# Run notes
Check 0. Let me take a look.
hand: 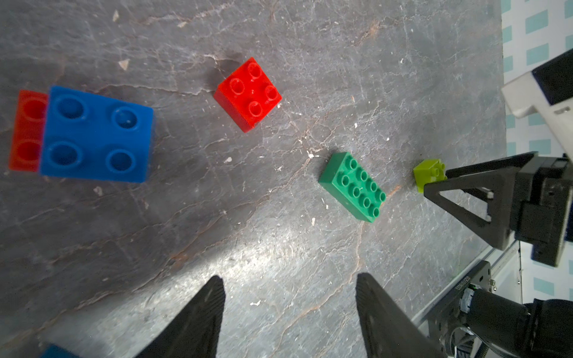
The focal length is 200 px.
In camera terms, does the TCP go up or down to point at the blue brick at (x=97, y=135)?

up

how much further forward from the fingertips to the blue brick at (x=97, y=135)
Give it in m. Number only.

0.014

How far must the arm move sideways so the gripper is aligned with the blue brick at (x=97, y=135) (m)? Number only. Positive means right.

-0.076

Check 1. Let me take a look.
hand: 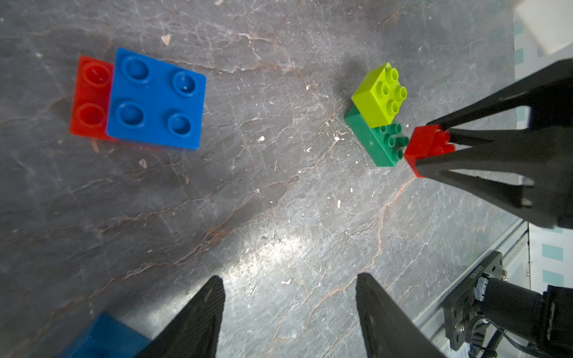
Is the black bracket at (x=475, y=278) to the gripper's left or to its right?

right

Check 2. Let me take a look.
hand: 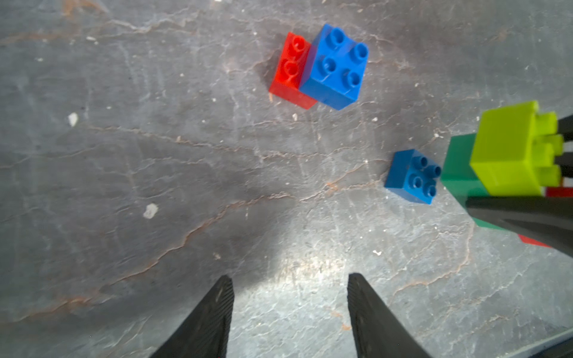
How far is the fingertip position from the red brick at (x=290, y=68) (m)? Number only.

0.115

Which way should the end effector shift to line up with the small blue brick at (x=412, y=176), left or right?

right

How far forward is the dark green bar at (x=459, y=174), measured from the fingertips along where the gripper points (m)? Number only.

0.047

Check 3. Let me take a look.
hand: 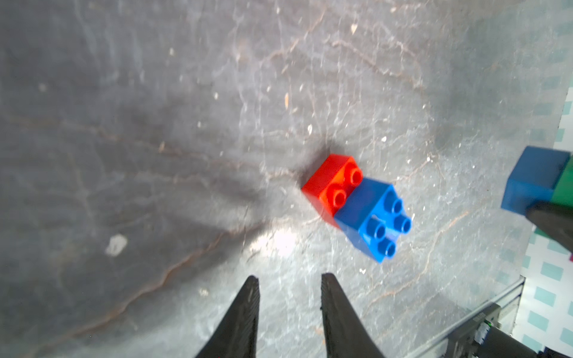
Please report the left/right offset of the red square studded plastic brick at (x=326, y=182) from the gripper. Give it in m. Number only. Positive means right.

0.022

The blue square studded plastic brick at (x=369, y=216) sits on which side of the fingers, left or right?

right

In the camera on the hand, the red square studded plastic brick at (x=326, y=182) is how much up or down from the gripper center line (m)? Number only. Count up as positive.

0.032

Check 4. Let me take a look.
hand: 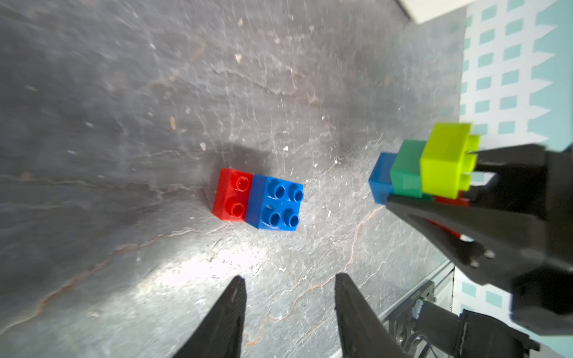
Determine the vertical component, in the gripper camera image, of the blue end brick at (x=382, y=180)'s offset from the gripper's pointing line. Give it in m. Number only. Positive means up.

0.010

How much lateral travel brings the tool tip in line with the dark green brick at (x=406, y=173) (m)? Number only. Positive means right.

0.082

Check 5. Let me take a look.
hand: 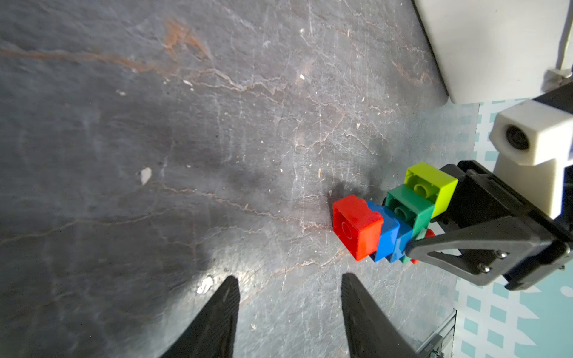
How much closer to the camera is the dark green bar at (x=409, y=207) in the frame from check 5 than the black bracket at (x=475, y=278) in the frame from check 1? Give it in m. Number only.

0.147

